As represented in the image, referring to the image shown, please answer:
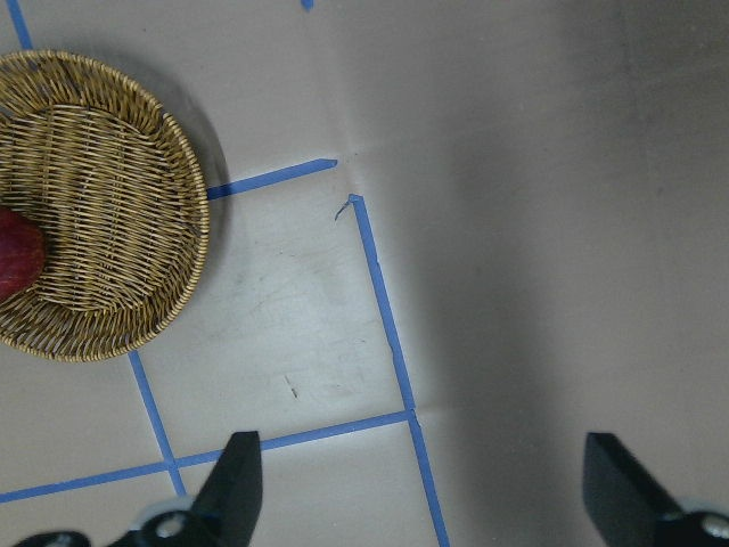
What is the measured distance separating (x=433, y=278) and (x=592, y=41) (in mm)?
226

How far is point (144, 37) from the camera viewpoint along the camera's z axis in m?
0.43

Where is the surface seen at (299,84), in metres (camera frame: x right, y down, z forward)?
(-0.058, -0.153, 0.431)

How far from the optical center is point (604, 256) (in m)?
0.45

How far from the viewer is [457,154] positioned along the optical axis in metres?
0.43

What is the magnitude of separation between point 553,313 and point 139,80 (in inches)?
15.78

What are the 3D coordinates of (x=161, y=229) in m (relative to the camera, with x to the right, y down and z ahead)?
(-0.179, -0.037, 0.453)

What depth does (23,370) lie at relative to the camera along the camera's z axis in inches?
19.29

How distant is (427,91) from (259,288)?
220mm

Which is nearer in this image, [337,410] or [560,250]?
[560,250]

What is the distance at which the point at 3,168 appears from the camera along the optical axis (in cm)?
44.9

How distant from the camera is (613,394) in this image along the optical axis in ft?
1.53

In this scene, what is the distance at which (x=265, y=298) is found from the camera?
0.47m

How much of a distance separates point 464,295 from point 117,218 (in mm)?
306

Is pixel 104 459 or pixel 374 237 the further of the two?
pixel 104 459

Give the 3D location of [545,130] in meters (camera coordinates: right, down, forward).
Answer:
(0.142, -0.115, 0.428)

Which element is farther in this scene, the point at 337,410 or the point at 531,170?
the point at 337,410

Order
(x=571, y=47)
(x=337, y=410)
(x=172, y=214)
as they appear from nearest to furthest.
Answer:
(x=571, y=47) < (x=172, y=214) < (x=337, y=410)

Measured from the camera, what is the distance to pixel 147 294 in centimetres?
46.1

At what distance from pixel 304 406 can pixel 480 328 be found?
174 mm

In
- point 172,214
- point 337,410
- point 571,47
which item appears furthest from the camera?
point 337,410

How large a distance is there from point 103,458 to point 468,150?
0.44 metres

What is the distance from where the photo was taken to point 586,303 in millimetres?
453
